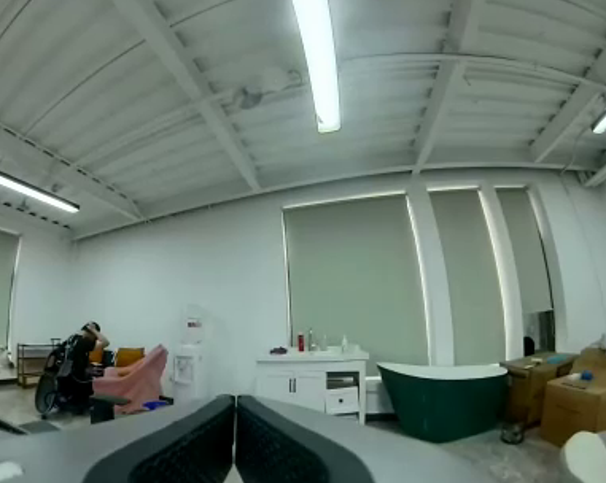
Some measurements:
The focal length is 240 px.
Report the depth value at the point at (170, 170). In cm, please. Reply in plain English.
The point at (170, 170) is at a depth of 245.3 cm.
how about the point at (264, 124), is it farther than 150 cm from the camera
Yep.
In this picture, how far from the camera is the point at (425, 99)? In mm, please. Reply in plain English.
The distance between the lens and the point at (425, 99) is 2043 mm.
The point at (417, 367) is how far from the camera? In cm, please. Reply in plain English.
The point at (417, 367) is at a depth of 205.6 cm.
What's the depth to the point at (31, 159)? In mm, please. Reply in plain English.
The camera sees the point at (31, 159) at a depth of 1406 mm.
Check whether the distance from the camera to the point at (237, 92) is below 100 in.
Yep.
